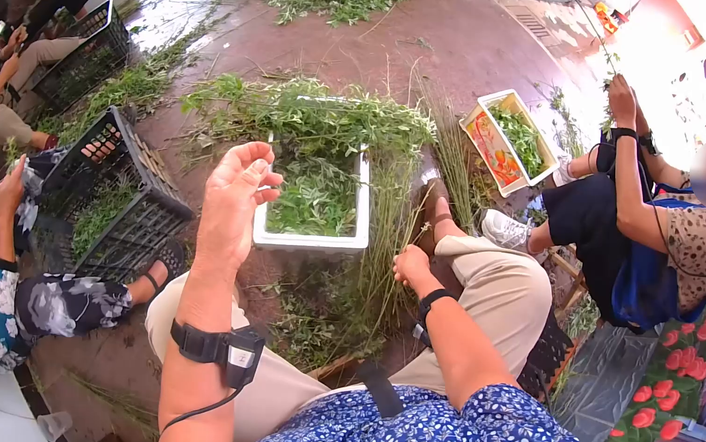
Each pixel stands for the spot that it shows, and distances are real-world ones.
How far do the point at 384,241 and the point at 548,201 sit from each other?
0.462 m

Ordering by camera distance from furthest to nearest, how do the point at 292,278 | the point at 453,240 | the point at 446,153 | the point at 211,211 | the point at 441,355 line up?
the point at 446,153 > the point at 292,278 > the point at 453,240 > the point at 441,355 > the point at 211,211

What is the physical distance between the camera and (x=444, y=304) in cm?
43.6

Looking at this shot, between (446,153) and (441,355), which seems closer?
(441,355)

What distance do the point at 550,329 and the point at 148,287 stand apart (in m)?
1.043

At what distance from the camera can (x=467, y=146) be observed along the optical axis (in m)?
0.929

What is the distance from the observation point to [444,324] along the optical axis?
0.407 metres

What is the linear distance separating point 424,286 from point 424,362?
0.137m

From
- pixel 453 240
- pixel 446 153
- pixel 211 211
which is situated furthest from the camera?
pixel 446 153

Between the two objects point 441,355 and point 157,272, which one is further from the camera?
point 157,272

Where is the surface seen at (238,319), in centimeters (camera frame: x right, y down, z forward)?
(-17.1, 14.5, 38.9)

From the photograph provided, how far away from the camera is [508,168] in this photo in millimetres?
884

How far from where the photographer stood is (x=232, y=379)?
0.841ft

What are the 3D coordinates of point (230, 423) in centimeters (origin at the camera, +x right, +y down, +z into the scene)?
(-14.8, 24.4, 26.3)

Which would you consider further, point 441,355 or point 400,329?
point 400,329

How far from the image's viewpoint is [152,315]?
0.290 meters

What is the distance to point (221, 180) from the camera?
0.892 feet

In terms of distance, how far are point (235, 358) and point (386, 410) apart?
20.0 cm

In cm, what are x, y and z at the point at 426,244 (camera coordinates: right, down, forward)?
(20.8, 6.4, 79.8)

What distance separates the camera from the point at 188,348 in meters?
0.238

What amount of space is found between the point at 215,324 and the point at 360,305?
0.525 metres

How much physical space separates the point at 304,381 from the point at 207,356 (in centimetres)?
19.0

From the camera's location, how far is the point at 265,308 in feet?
2.476
